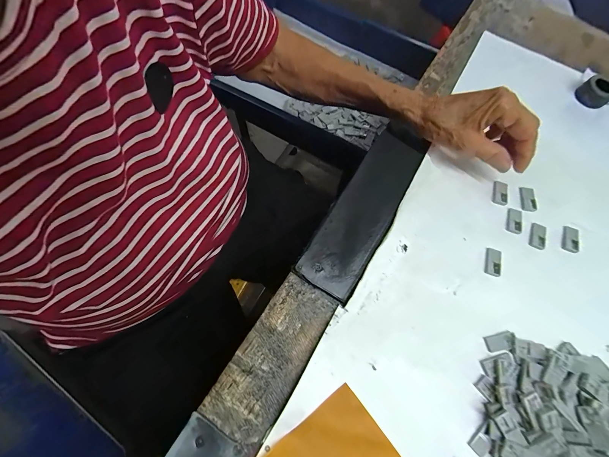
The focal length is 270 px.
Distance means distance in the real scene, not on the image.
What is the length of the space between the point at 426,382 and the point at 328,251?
143 mm

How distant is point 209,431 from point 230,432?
1.7 centimetres

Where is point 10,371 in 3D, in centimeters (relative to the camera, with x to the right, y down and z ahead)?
(-77.0, 37.3, 70.7)

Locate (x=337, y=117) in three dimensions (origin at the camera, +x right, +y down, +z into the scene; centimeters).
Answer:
(6.3, -21.4, 51.8)

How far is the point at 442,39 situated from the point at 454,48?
407 millimetres

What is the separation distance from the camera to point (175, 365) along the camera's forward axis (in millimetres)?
323

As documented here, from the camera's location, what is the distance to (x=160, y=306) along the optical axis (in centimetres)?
28.8

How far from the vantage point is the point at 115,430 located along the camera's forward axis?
0.667 meters

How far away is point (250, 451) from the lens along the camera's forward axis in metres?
0.218

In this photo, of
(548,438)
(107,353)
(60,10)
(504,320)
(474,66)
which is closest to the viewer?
(60,10)

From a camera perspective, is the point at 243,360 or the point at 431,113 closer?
the point at 243,360

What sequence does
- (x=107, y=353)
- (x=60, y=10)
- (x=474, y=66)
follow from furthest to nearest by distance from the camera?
1. (x=474, y=66)
2. (x=107, y=353)
3. (x=60, y=10)

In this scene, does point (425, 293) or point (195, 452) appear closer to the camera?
point (195, 452)

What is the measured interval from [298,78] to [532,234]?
1.020 ft

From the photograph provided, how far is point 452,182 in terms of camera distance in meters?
0.302

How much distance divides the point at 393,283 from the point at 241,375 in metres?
0.164

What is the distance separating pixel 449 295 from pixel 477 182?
139mm

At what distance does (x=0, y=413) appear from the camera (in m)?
0.653

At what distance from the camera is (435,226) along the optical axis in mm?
285

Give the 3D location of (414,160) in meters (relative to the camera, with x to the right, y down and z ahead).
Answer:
(0.122, -0.076, 0.300)

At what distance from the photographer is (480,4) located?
44.3 cm

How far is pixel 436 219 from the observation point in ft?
0.948
